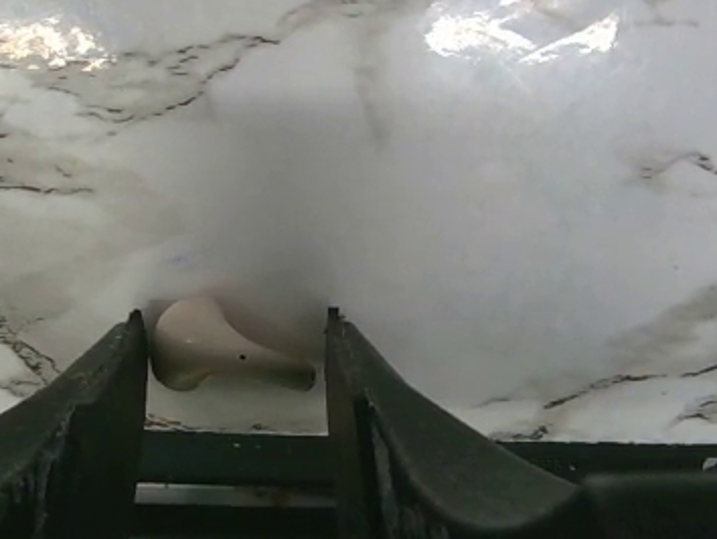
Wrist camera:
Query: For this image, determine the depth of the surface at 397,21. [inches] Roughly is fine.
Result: 5 in, roughly.
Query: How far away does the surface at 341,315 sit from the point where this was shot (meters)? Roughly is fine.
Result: 0.15 m, roughly.
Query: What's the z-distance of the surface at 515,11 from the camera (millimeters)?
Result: 122 mm, roughly.
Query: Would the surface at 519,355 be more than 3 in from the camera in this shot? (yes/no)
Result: yes
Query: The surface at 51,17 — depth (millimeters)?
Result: About 117 mm from the camera.
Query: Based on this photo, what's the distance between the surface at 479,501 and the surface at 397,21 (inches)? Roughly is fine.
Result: The distance is about 3 in.
